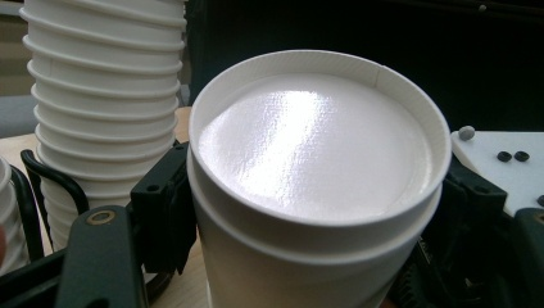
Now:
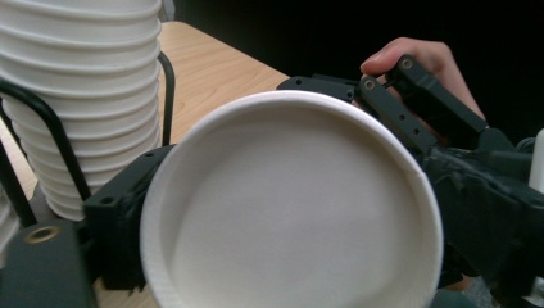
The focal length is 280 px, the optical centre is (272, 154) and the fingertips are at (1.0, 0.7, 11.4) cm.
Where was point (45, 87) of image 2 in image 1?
[80, 172]
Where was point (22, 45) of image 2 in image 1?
[69, 140]
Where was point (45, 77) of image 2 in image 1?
[81, 164]
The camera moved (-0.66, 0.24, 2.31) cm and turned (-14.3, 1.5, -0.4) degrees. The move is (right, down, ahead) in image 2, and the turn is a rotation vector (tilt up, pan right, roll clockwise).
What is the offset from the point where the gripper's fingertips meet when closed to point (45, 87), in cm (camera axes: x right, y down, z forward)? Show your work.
Same point in image 1: (80, 172)
Lens distortion: small
Corrected for the turn = (80, 172) rotated by (14.3, -1.5, 0.4) degrees = (66, 100)
Shift in x = 66 − 45 = 21 px
Pixels from centre = 66 − 272 = -206 px
Depth = (focal length × move right − pixels from centre × move ahead) ÷ shift = (280 × (-0.66) − (-206) × 2.31) ÷ 21 = (-184.8 − (-475.86)) ÷ 21 = 291.06 ÷ 21 = 13.9 cm
Right of the camera = (x − centre x) × depth ÷ focal length = (45 − 272) × 13.9 ÷ 280 = -11.3 cm
Down from the camera = (y − centre y) × depth ÷ focal length = (87 − 154) × 13.9 ÷ 280 = -3.3 cm
From the fingertips = (right, down, depth) − fingertips = (-11.3, -3.3, 13.9) − (1.0, 0.7, 11.4) = (-12.3, -4.0, 2.5) cm
Is that point where the fingertips would close? no
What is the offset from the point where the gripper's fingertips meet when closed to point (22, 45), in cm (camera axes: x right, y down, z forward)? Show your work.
Same point in image 1: (69, 140)
Lens distortion: small
Corrected for the turn = (69, 140) rotated by (14.3, -1.5, 0.4) degrees = (48, 65)
Shift in x = 48 − 22 = 26 px
Pixels from centre = 48 − 272 = -224 px
Depth = (focal length × move right − pixels from centre × move ahead) ÷ shift = (280 × (-0.66) − (-224) × 2.31) ÷ 26 = (-184.8 − (-517.44)) ÷ 26 = 332.64 ÷ 26 = 12.8 cm
Right of the camera = (x − centre x) × depth ÷ focal length = (22 − 272) × 12.8 ÷ 280 = -11.4 cm
Down from the camera = (y − centre y) × depth ÷ focal length = (45 − 154) × 12.8 ÷ 280 = -5.0 cm
From the fingertips = (right, down, depth) − fingertips = (-11.4, -5.0, 12.8) − (1.0, 0.7, 11.4) = (-12.4, -5.7, 1.4) cm
Is that point where the fingertips would close? no
